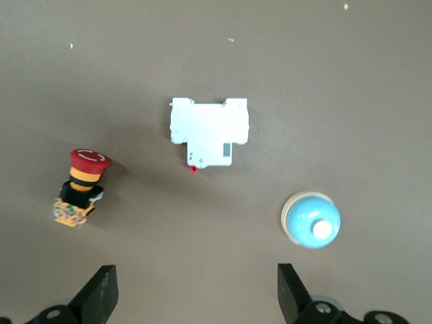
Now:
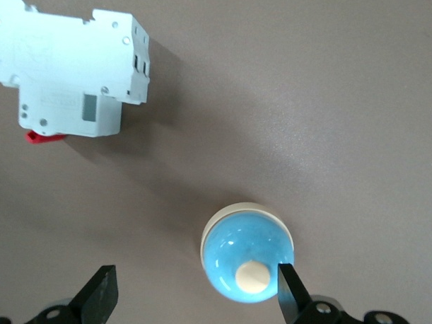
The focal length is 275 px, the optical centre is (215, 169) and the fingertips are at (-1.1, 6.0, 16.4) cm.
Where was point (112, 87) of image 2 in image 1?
[238, 138]
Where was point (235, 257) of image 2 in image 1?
[309, 220]
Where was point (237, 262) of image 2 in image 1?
[311, 223]
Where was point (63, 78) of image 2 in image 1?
[212, 136]
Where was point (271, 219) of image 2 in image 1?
[323, 197]
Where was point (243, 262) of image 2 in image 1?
[314, 222]
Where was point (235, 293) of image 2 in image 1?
[312, 241]
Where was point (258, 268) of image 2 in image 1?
[324, 224]
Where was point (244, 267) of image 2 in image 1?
[316, 224]
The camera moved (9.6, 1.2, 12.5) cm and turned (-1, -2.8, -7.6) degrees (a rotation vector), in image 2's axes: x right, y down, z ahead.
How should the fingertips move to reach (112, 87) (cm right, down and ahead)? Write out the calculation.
In image 1: (238, 138)
Lens distortion: small
Corrected for the turn = (238, 138) rotated by (1, 2.8, 7.6) degrees = (256, 137)
Parallax in x = 256 − 112 = 144 px
Pixels from centre = 256 − 215 = 41 px
Depth = (focal length × move right − pixels from centre × move ahead) / parallax = (275 × 9.6 − 41 × 12.5) / 144 = (2640 − 512.5) / 144 = 2127.5 / 144 = 14.8 cm
Right of the camera = (x − centre x) × depth / focal length = (112 − 215) × 14.8 / 275 = -5.5 cm
Down from the camera = (y − centre y) × depth / focal length = (87 − 169) × 14.8 / 275 = -4.4 cm
Offset = (right, down, depth) − fingertips = (-5.5, -4.4, 14.8) − (-1.1, 6.0, 16.4) = (-4.4, -10.4, -1.6) cm
Is that point where the fingertips would close? no
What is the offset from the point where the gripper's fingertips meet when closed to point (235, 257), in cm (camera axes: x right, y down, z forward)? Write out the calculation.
In image 1: (309, 220)
Lens distortion: small
Corrected for the turn = (309, 220) rotated by (1, 2.8, 7.6) degrees = (316, 229)
Parallax in x = 316 − 235 = 81 px
Pixels from centre = 316 − 215 = 101 px
Depth = (focal length × move right − pixels from centre × move ahead) / parallax = (275 × 9.6 − 101 × 12.5) / 81 = (2640 − 1262.5) / 81 = 1377.5 / 81 = 17.0 cm
Right of the camera = (x − centre x) × depth / focal length = (235 − 215) × 17.0 / 275 = 1.2 cm
Down from the camera = (y − centre y) × depth / focal length = (257 − 169) × 17.0 / 275 = 5.4 cm
Offset = (right, down, depth) − fingertips = (1.2, 5.4, 17.0) − (-1.1, 6.0, 16.4) = (2.3, -0.6, 0.6) cm
Is that point where the fingertips would close? maybe
